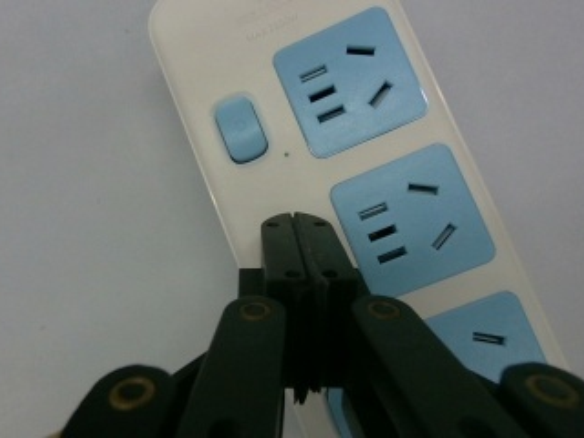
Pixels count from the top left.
### Measure how far the blue rocker switch located at (x=239, y=130) and the power strip located at (x=347, y=137) are from each other. No need to be exact. Write numbers in words.
Three centimetres.

### Which is closer to where the photo was taken from, the blue rocker switch located at (x=239, y=130) or the spot at pixel (x=64, y=83)?
The blue rocker switch located at (x=239, y=130).

### Depth reading at the spot at pixel (x=289, y=296)? No need to be exact. Write numbers in words.
Eight centimetres.

### Which lies at the greater depth: the spot at pixel (x=457, y=20) or the spot at pixel (x=360, y=112)?
The spot at pixel (x=457, y=20).

### Based on this photo, what's the distance between the spot at pixel (x=360, y=112) and the spot at pixel (x=134, y=353)? No need to be exact. Write numbers in words.
Eleven centimetres.

### The power strip located at (x=347, y=137) — depth? No need to be exact. Write numbers in words.
Eleven centimetres.

### the spot at pixel (x=134, y=353) vs the spot at pixel (x=289, y=216), which is further away
The spot at pixel (x=134, y=353).

### What is the distance between the spot at pixel (x=289, y=216) and the spot at pixel (x=64, y=83), measured point to point? No need to be exact. Write numbers in words.
Eleven centimetres.

